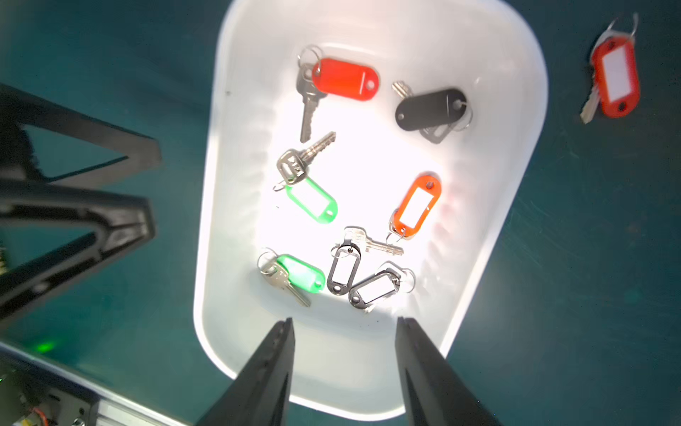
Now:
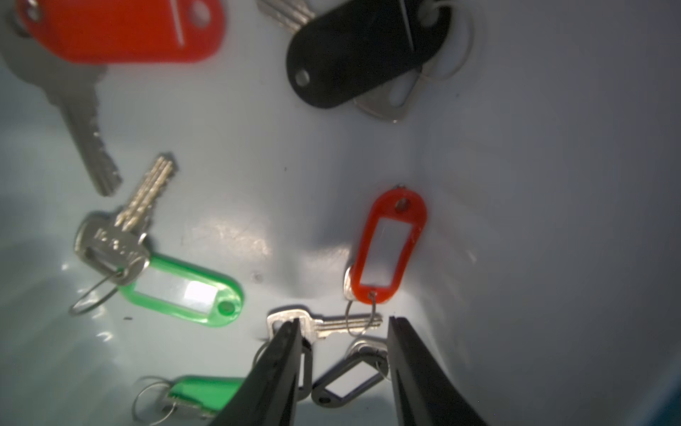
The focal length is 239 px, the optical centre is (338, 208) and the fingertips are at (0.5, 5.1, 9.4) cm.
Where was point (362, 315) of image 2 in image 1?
[393, 246]
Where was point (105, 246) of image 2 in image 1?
[291, 164]
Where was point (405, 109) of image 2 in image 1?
[441, 139]
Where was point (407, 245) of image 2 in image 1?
[428, 207]
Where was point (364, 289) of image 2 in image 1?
[400, 225]
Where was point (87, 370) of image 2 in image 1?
[251, 227]
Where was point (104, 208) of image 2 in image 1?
[297, 149]
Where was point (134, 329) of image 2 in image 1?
[277, 214]
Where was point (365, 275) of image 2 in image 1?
[402, 217]
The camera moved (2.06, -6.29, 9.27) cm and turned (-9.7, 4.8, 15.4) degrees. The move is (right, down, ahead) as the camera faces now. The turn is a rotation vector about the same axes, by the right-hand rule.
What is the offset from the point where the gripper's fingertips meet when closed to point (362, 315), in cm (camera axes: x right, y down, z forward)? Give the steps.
In image 1: (393, 246)
Lens distortion: small
Without the rotation = (393, 246) rotated by (9.7, -4.8, -15.4) degrees = (375, 192)
Parallax in y = 192 − 315 = -123 px
Pixels from centre = 192 − 208 = -16 px
Depth = (focal length × move down − pixels from centre × move ahead) / parallax = (239 × (-6.29) − (-16) × 9.27) / (-123) = (-1503.31 − (-148.32)) / (-123) = -1354.99 / (-123) = 11.0 cm
Right of the camera ≈ 1.1 cm
Down from the camera ≈ 4.6 cm
From the fingertips = (right, down, depth) − fingertips = (1.1, 4.6, 11.0) − (0.5, 5.1, 9.4) = (0.6, -0.5, 1.6) cm
Between the fingers? no
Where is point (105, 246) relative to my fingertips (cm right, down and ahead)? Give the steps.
In image 1: (291, 164)
Lens distortion: small
Without the rotation = (291, 164) rotated by (9.7, -4.8, -15.4) degrees = (251, 137)
Parallax in x = 251 − 105 = 146 px
Pixels from centre = 251 − 338 = -87 px
Depth = (focal length × move right − pixels from centre × move ahead) / parallax = (239 × 2.06 − (-87) × 9.27) / 146 = (492.34 − (-806.49)) / 146 = 1298.83 / 146 = 8.9 cm
Right of the camera = (x − centre x) × depth / focal length = (105 − 338) × 8.9 / 239 = -8.7 cm
Down from the camera = (y − centre y) × depth / focal length = (246 − 208) × 8.9 / 239 = 1.4 cm
From the fingertips = (right, down, depth) − fingertips = (-8.7, 1.4, 8.9) − (0.5, 5.1, 9.4) = (-9.2, -3.7, -0.5) cm
Between the fingers? no
